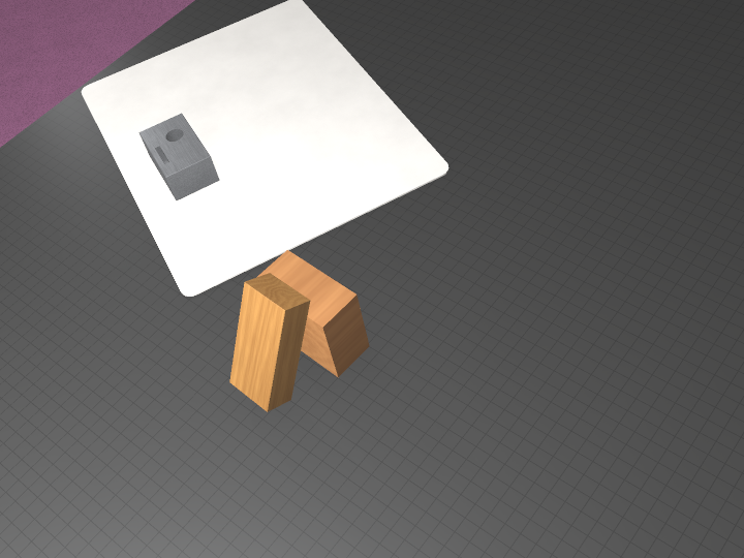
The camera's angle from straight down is 39 deg.
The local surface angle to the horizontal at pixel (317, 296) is 0 deg.
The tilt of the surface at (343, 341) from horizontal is 90 deg.
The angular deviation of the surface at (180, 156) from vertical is 90 deg.
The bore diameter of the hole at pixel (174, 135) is 1.8 cm.
